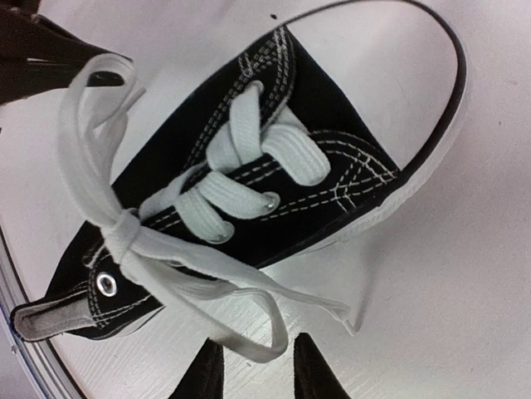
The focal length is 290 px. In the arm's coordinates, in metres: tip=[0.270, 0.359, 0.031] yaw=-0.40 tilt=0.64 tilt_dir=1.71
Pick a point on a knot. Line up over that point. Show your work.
Knot: pixel (120, 236)
Where the gripper would land: (289, 315)
Offset right in the image ≈ -0.033 m
Offset up in the image ≈ 0.039 m
Image right, in the arm's axes = (cos(yaw), sin(yaw)) = (cos(-0.40), sin(-0.40)) = (0.921, -0.389)
Image up, in the arm's axes = (-sin(yaw), cos(yaw)) = (0.389, 0.921)
Move = offset right * image right + offset up * image up = -0.033 * (0.921, -0.389) + 0.039 * (0.389, 0.921) = (-0.015, 0.049) m
Goal = tip + move = (0.270, 0.359) + (-0.015, 0.049) = (0.255, 0.408) m
Length of the move = sqrt((-0.015)^2 + 0.049^2) = 0.051 m
Lined up before moving (within 0.02 m)? 0.051 >= 0.02, so no
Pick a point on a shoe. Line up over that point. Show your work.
Shoe: pixel (321, 128)
Where the gripper would land: (289, 315)
Offset right in the image ≈ 0.022 m
Offset up in the image ≈ 0.070 m
Image right, in the arm's axes = (cos(yaw), sin(yaw)) = (cos(-0.40), sin(-0.40)) = (0.921, -0.389)
Image up, in the arm's axes = (-sin(yaw), cos(yaw)) = (0.389, 0.921)
Move = offset right * image right + offset up * image up = 0.022 * (0.921, -0.389) + 0.070 * (0.389, 0.921) = (0.047, 0.056) m
Goal = tip + move = (0.270, 0.359) + (0.047, 0.056) = (0.317, 0.415) m
Length of the move = sqrt(0.047^2 + 0.056^2) = 0.073 m
Lined up before moving (within 0.02 m)? 0.073 >= 0.02, so no
